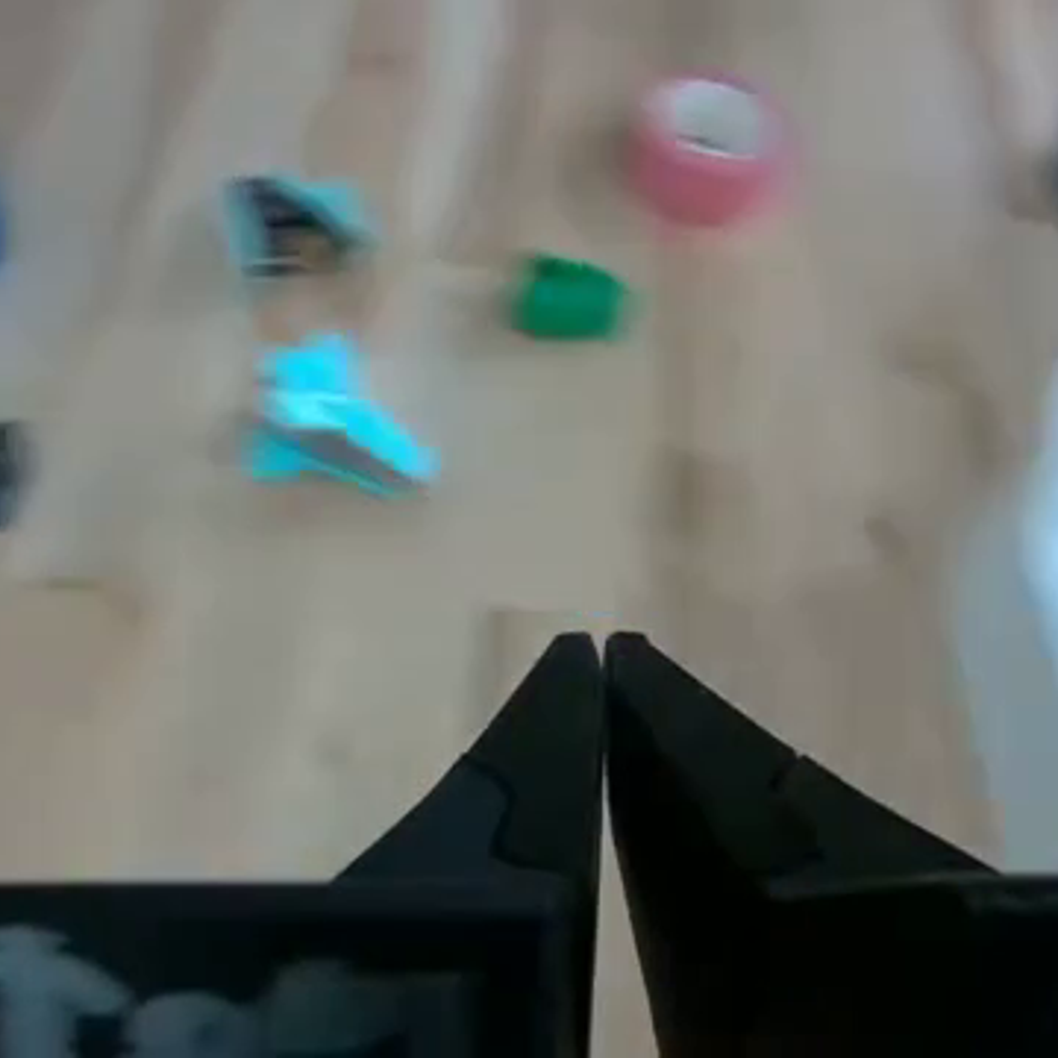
Suppose the lens faces north horizontally: is the pink tape more to the west or east of the image centre?
=> east
In a per-half count of items, which half's total, left or right, does the pink tape not add to?
=> left
